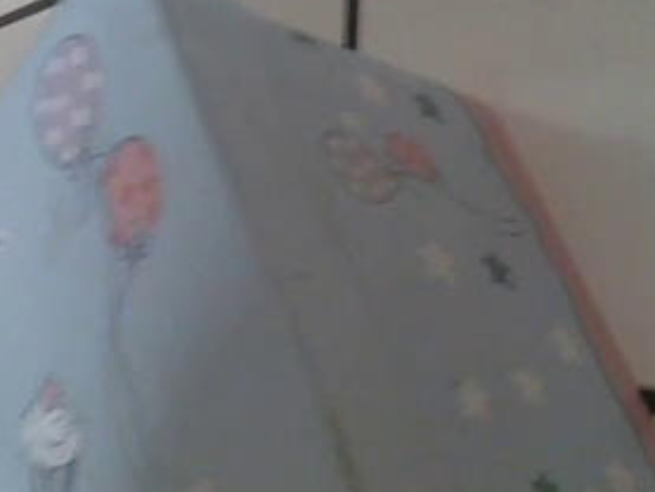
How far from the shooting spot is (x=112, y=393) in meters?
0.104

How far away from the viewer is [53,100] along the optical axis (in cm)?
12.2

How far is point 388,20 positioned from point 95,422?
10.8 centimetres

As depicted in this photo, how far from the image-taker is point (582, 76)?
0.510 feet

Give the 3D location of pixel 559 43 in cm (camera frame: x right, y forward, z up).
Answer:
(3.7, 15.9, 3.3)

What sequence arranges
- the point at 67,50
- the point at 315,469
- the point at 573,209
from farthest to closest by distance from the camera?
the point at 573,209 > the point at 67,50 > the point at 315,469

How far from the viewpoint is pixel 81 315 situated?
110 mm

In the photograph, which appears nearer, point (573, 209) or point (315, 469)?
point (315, 469)

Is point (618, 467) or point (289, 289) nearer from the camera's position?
point (289, 289)

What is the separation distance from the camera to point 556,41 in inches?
6.28

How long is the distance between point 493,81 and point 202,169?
8.0 centimetres

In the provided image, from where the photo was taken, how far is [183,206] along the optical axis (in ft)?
0.333

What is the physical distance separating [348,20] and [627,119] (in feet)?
0.210

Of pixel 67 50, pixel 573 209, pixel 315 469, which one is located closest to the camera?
pixel 315 469

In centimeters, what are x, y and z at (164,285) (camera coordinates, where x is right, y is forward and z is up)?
(-1.8, 10.1, -0.4)

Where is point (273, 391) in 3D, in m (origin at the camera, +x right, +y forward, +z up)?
(-0.005, 0.091, -0.014)

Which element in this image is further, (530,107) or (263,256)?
(530,107)

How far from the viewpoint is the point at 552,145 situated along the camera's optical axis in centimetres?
15.8

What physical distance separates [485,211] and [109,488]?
0.072 m

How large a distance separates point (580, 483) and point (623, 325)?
0.123 feet

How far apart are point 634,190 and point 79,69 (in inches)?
3.33

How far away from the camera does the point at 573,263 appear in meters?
0.153

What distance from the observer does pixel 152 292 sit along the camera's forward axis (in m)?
0.102
